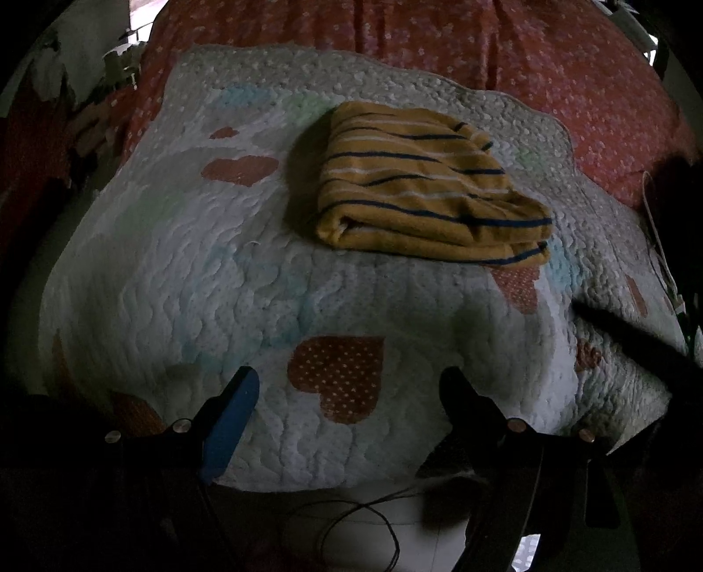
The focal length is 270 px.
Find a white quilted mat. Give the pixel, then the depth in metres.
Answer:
(185, 264), 0.181 metres

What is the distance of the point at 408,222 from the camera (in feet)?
0.583

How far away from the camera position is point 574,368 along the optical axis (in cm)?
22.2

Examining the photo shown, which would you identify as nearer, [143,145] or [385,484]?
[385,484]

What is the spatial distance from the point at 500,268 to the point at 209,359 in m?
0.242

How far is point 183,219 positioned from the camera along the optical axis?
0.203 meters

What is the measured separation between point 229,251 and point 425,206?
149 millimetres

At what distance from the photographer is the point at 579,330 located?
0.787ft

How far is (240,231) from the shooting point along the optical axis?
201 mm

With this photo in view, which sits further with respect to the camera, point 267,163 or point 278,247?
point 267,163

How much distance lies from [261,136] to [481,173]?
0.301 meters

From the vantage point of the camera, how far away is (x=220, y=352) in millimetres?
164

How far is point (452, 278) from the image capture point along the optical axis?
19.5 centimetres

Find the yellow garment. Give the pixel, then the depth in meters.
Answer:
(421, 189), 0.190 meters

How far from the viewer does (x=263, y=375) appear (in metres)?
0.162

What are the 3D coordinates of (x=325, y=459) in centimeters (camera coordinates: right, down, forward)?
(-1.6, 10.8, 15.6)

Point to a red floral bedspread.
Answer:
(505,49)

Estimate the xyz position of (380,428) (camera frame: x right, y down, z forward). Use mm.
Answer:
(20, 85, 159)

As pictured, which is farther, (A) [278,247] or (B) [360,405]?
(A) [278,247]

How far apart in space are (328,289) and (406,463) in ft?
0.436
